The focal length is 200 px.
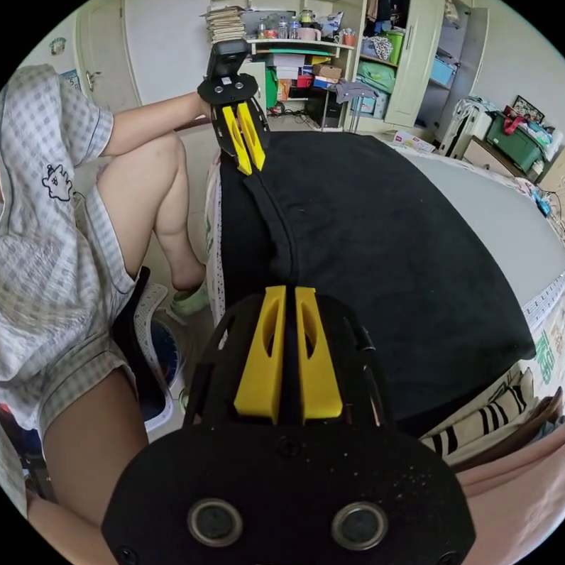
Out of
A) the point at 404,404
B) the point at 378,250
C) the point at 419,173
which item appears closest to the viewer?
the point at 404,404

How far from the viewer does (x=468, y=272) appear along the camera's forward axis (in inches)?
9.90

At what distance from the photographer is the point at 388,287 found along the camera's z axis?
0.24 m

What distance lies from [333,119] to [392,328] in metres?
3.24

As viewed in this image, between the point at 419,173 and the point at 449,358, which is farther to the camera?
the point at 419,173

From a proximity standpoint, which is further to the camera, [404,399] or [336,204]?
[336,204]

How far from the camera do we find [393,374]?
19.5cm

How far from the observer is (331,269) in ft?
0.83

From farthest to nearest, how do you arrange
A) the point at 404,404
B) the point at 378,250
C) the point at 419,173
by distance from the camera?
1. the point at 419,173
2. the point at 378,250
3. the point at 404,404

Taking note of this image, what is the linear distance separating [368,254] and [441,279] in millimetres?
128

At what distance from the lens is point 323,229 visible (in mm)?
284

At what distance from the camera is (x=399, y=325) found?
0.22 metres

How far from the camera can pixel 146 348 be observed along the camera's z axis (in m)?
0.45

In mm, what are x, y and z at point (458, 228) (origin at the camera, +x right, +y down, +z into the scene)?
(354, -115, 298)

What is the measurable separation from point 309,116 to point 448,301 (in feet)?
11.83

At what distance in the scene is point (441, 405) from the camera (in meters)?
0.18

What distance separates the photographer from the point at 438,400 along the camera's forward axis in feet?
0.58

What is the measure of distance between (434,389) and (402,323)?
100 millimetres

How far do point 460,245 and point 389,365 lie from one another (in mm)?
277

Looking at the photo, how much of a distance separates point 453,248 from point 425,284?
12.2cm

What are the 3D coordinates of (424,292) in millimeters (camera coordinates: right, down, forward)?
(201, 12, 239)

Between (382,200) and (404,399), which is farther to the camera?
(382,200)

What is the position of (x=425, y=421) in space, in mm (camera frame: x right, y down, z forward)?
(180, 173, 172)
